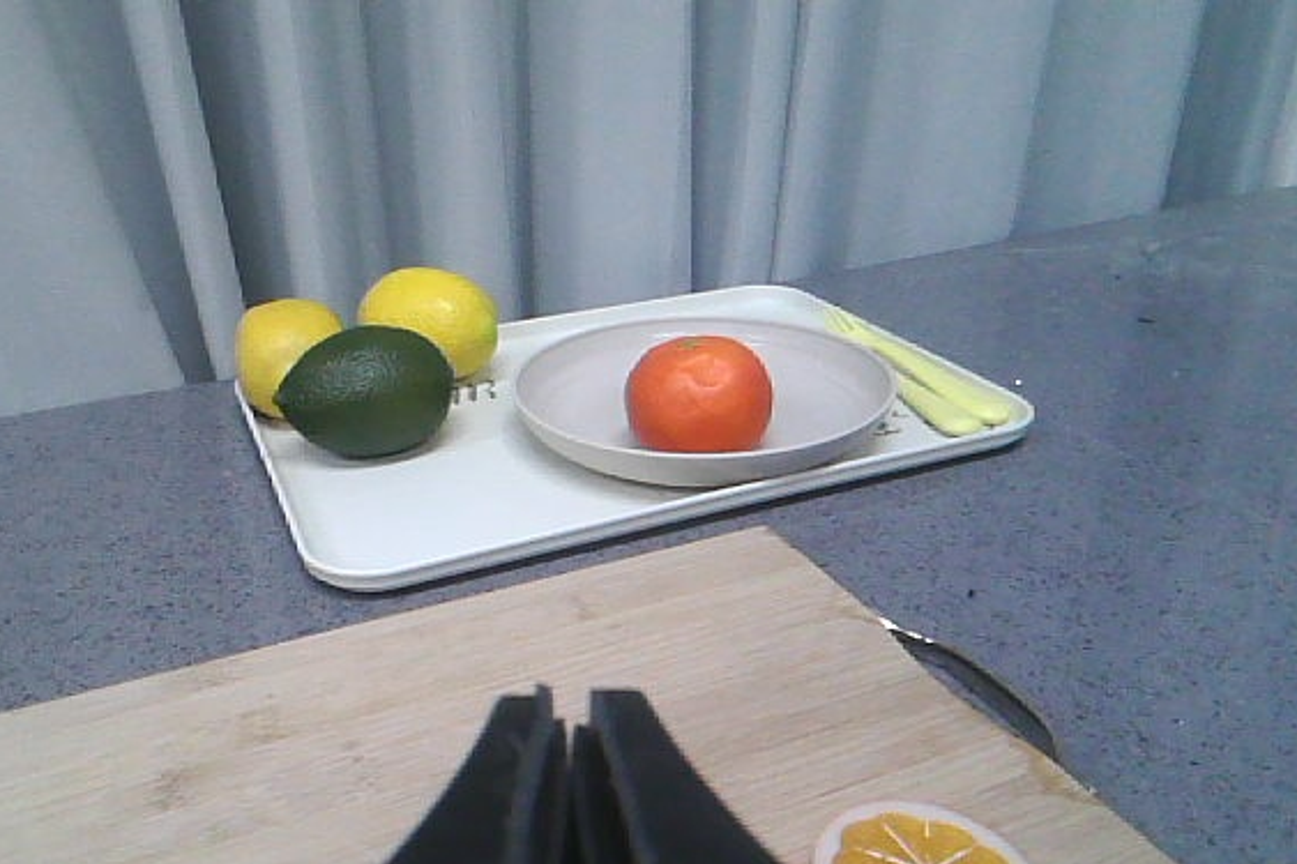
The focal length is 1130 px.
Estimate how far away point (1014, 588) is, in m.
0.456
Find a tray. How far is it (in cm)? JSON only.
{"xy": [487, 496], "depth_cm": 53.8}
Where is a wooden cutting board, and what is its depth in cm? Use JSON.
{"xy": [102, 853], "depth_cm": 32.4}
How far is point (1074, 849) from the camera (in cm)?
31.4
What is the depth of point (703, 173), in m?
0.807
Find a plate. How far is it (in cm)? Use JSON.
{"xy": [830, 385], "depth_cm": 62.1}
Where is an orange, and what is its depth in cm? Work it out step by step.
Position in the image: (696, 392)
Edges: (625, 392), (772, 392)
Span in the image = 772 − 625 = 147 px
Actual span ≈ 6.9 cm
Depth = focal length × actual span ÷ span in the image = 1130 × 6.9 ÷ 147 = 53.0 cm
